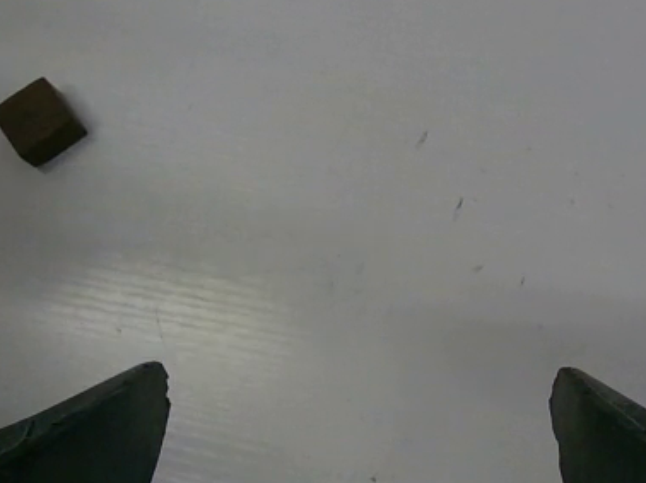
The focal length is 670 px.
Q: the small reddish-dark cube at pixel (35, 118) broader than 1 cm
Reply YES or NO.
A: YES
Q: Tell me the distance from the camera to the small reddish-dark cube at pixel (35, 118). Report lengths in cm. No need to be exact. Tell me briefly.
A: About 30 cm from the camera.
